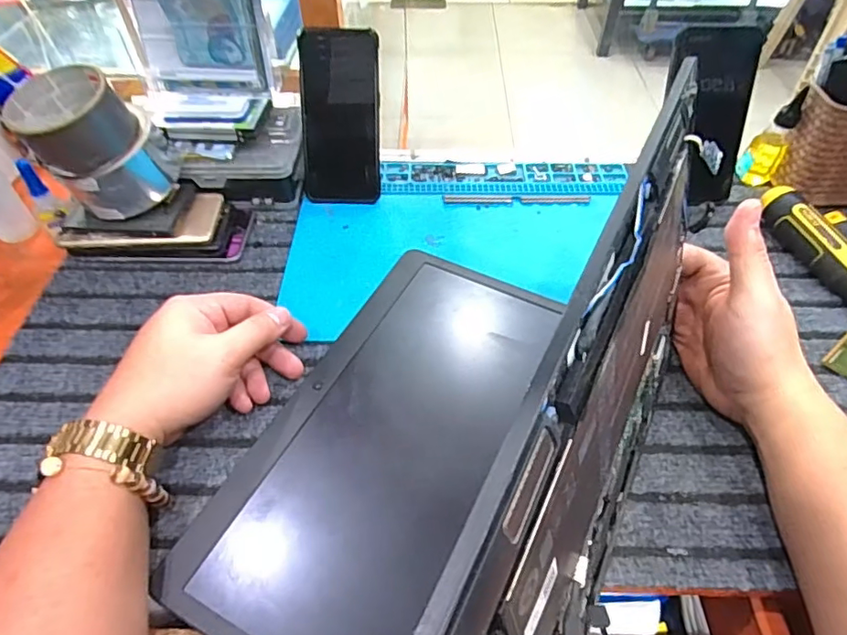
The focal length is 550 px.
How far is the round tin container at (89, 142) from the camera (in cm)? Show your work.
Opposite edges: (28, 78), (157, 206)
Real span across the line of sight ≈ 15.8 cm
Apparent span = √((157 − 28)² + (206 − 78)²) = 182 px
Depth = focal length × real span ÷ apparent span = 550 × 15.8 ÷ 182 = 47.7 cm
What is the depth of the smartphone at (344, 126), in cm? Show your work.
Opposite edges: (338, 27), (342, 202)
Real span across the line of sight ≈ 17.2 cm
Apparent span = √((342 − 338)² + (202 − 27)²) = 175 px
Depth = focal length × real span ÷ apparent span = 550 × 17.2 ÷ 175 = 54.1 cm
